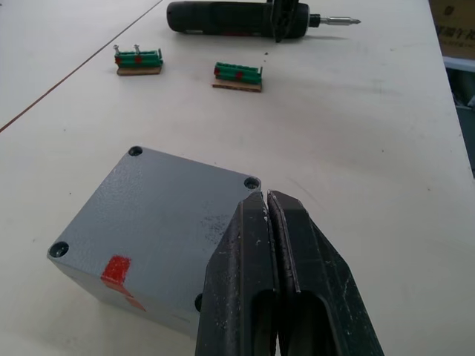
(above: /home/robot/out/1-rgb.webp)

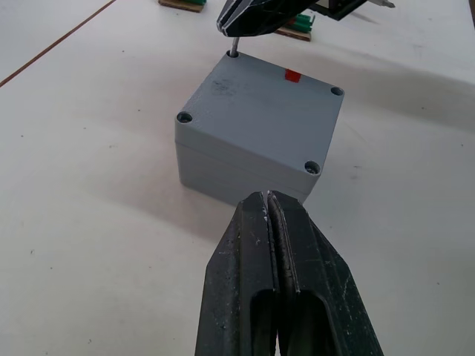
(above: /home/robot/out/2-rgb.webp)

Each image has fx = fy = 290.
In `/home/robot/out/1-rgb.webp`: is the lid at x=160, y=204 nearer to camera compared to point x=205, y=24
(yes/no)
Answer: yes
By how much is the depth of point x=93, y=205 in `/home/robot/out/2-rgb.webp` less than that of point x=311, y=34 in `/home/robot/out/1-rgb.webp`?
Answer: 21.0 cm
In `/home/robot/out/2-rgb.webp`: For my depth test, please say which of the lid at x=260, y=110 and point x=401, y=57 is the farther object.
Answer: point x=401, y=57
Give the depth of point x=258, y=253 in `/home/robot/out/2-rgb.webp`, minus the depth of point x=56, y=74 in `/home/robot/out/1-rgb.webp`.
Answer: -24.3 cm
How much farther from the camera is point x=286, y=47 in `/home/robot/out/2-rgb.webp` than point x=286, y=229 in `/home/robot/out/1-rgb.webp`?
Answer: 21.8 cm
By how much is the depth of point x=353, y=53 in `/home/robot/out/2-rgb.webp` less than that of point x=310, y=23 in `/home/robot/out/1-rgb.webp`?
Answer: 6.2 cm
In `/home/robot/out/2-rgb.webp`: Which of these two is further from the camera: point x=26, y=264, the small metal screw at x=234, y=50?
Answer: the small metal screw at x=234, y=50
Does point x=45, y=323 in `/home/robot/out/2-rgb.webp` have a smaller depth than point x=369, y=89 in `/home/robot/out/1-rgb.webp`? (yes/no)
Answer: yes
